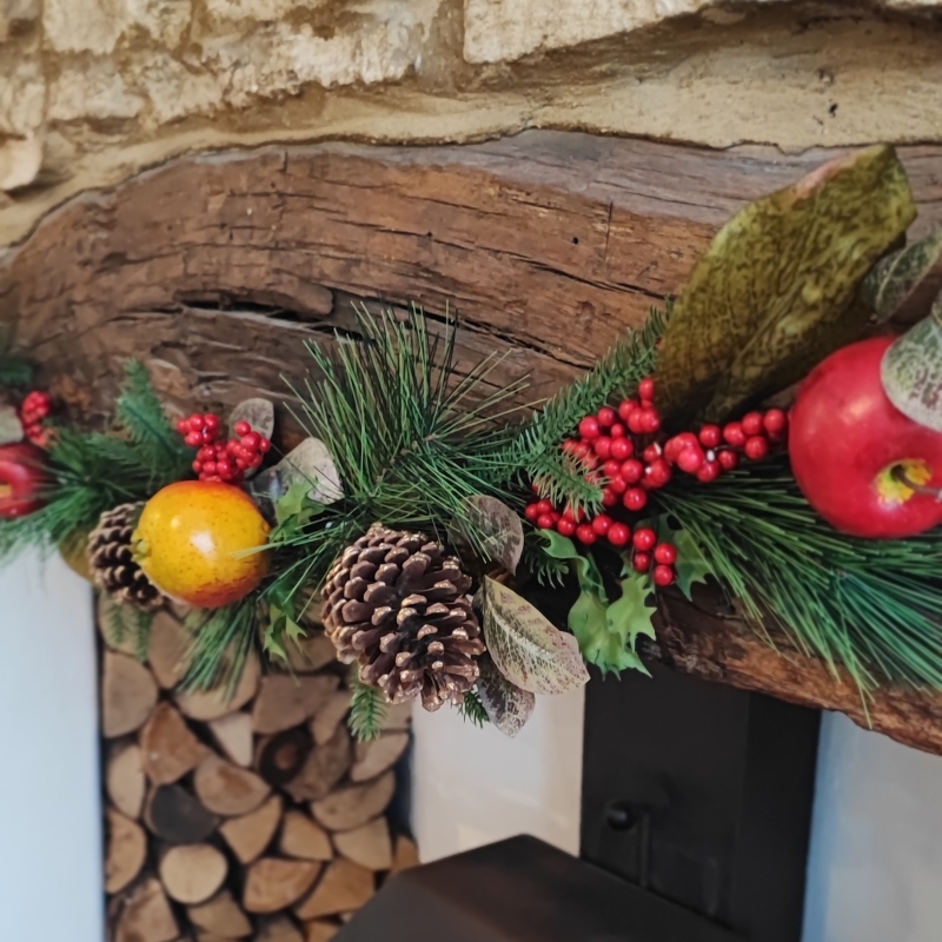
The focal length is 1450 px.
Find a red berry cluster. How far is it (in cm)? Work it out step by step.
Position in the image: (727, 444)
Opposite edges: (669, 463), (787, 425)
Size in pixels = √((787 − 669)² + (463 − 425)²) = 124 px
True size ≈ 4.9 cm
Depth = focal length × true size / size in pixels = 1450 × 4.9 / 124 = 57.3 cm
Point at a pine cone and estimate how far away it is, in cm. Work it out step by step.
Position in the image: (405, 616)
Opposite edges: (358, 541), (455, 701)
Size in pixels = √((455 − 358)² + (701 − 541)²) = 187 px
True size ≈ 7.9 cm
Depth = focal length × true size / size in pixels = 1450 × 7.9 / 187 = 61.3 cm
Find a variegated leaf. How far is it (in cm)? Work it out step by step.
Position in the image: (529, 644)
Opposite edges: (484, 578), (571, 689)
Size in pixels = √((571 − 484)² + (689 − 578)²) = 141 px
True size ≈ 5.8 cm
Depth = focal length × true size / size in pixels = 1450 × 5.8 / 141 = 59.6 cm
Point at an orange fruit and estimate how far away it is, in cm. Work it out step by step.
Position in the image: (203, 543)
Opposite edges: (140, 516), (266, 571)
Size in pixels = √((266 − 140)² + (571 − 516)²) = 137 px
True size ≈ 6.6 cm
Depth = focal length × true size / size in pixels = 1450 × 6.6 / 137 = 69.9 cm
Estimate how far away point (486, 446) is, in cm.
65.7
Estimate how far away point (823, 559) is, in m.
0.568
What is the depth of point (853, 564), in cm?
56.1
